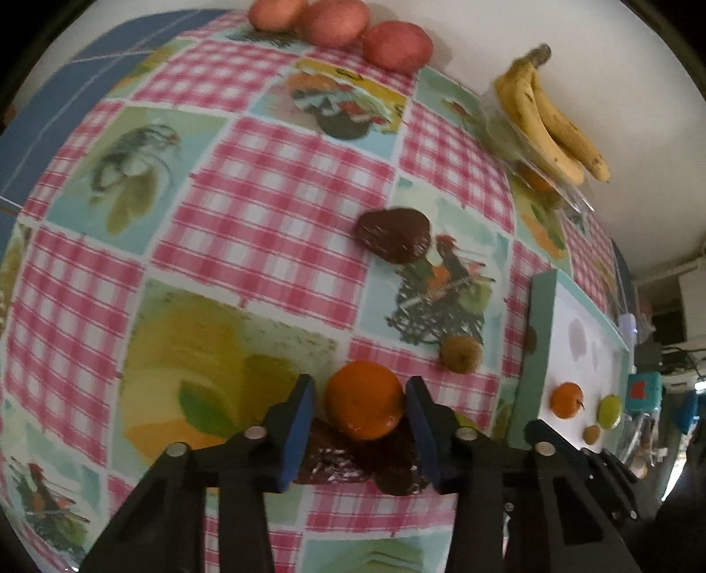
Q: If I'm looking through this camera, how far away is the checked tablecloth near column 274, row 185 (centimetres)? A rough figure will do.
A: 15
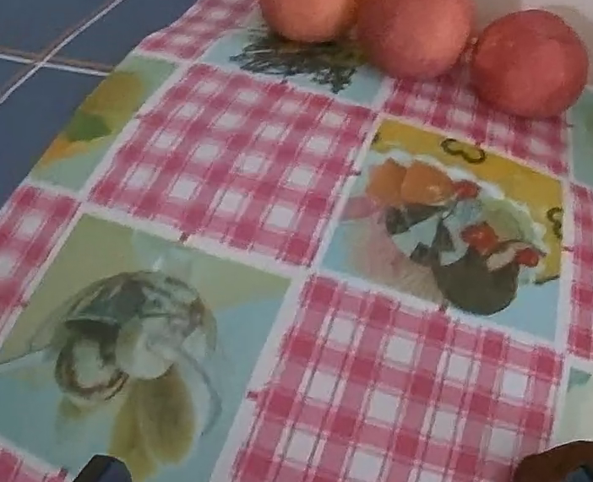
Q: If I'm looking through this camera, how far away is the worktop near column 384, row 388 (centimetres)? A rough figure will do.
A: 20
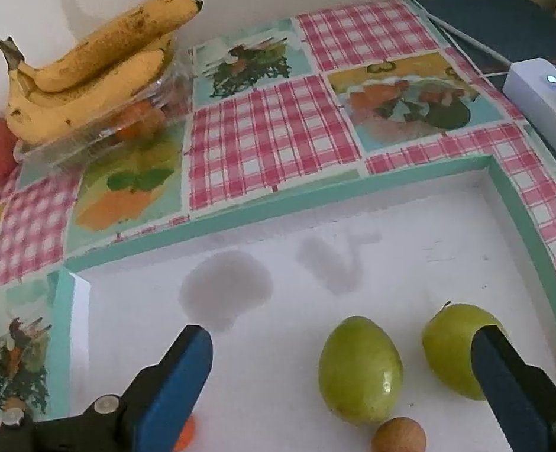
Q: If I'm looking through this camera, how far away is the flat white foam board near column 400, row 239 (centimetres)? A rough figure will do.
A: 20
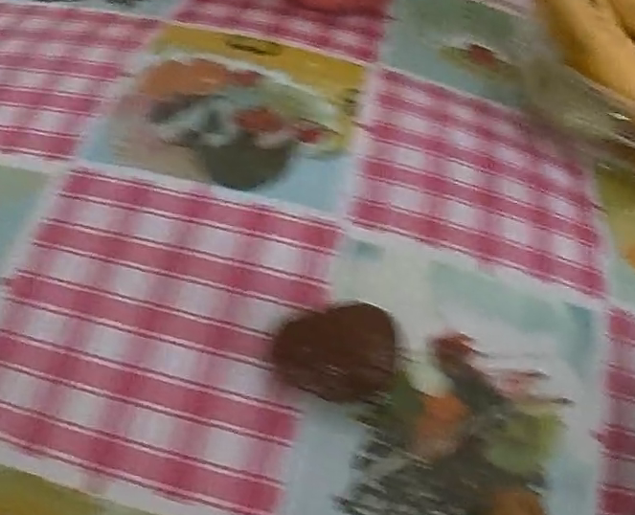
Q: If I'm looking through this camera, how far away is pixel column 514, row 396 (centimetres)? A rough figure will do.
A: 22
